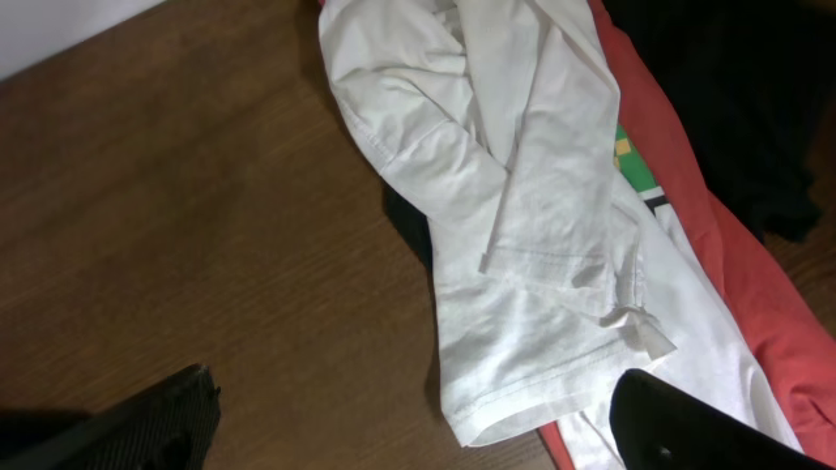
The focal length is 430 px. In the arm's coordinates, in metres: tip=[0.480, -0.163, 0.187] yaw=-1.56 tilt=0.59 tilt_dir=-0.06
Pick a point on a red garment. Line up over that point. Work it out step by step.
Red garment: pixel (790, 344)
Going straight down, the gripper lands at: (401, 329)
Error right in the picture ≈ 0.244 m
Error up in the picture ≈ -0.007 m
Picture right, in the arm's axes = (cos(yaw), sin(yaw)) = (cos(-1.56), sin(-1.56)) = (0.011, -1.000)
Picture up, in the arm's axes = (-sin(yaw), cos(yaw)) = (1.000, 0.011)
Move = error right · picture right + error up · picture up = 0.244 · (0.011, -1.000) + (-0.007) · (1.000, 0.011) = (-0.004, -0.244) m
Target = tip + move = (0.480, -0.163) + (-0.004, -0.244) = (0.476, -0.407) m
Distance to move = √((-0.004)² + (-0.244)²) = 0.244 m
Lined up already (within 0.02 m)? 0.244 ≥ 0.02, so no
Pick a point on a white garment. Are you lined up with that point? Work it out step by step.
White garment: pixel (480, 119)
Going straight down, the gripper lands at: (401, 329)
Error right in the picture ≈ 0.048 m
Error up in the picture ≈ 0.135 m
Picture right, in the arm's axes = (cos(yaw), sin(yaw)) = (cos(-1.56), sin(-1.56)) = (0.011, -1.000)
Picture up, in the arm's axes = (-sin(yaw), cos(yaw)) = (1.000, 0.011)
Move = error right · picture right + error up · picture up = 0.048 · (0.011, -1.000) + 0.135 · (1.000, 0.011) = (0.136, -0.047) m
Target = tip + move = (0.480, -0.163) + (0.136, -0.047) = (0.616, -0.210) m
Distance to move = √(0.136² + (-0.047)²) = 0.144 m
Lined up (within 0.02 m)? 0.144 ≥ 0.02, so no
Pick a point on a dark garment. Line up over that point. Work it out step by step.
Dark garment: pixel (736, 54)
Going straight down, the gripper lands at: (401, 329)
Error right in the picture ≈ 0.239 m
Error up in the picture ≈ 0.195 m
Picture right, in the arm's axes = (cos(yaw), sin(yaw)) = (cos(-1.56), sin(-1.56)) = (0.011, -1.000)
Picture up, in the arm's axes = (-sin(yaw), cos(yaw)) = (1.000, 0.011)
Move = error right · picture right + error up · picture up = 0.239 · (0.011, -1.000) + 0.195 · (1.000, 0.011) = (0.198, -0.237) m
Target = tip + move = (0.480, -0.163) + (0.198, -0.237) = (0.678, -0.400) m
Distance to move = √(0.198² + (-0.237)²) = 0.309 m
Lined up already (within 0.02 m)? 0.309 ≥ 0.02, so no
